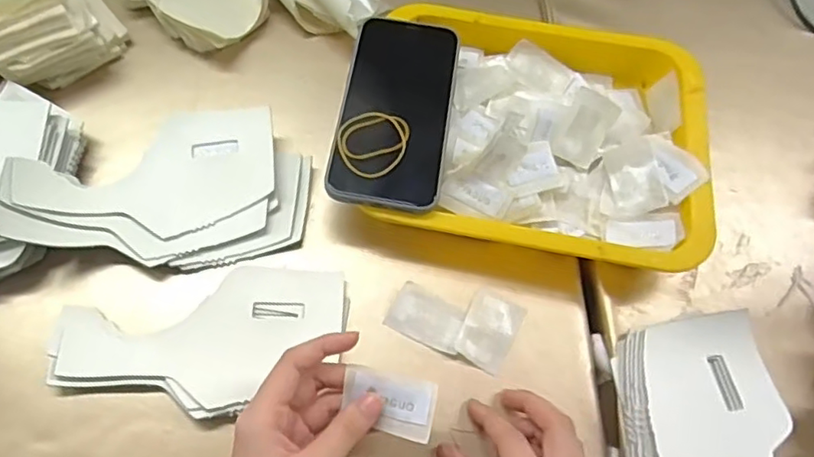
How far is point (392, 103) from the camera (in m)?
0.44
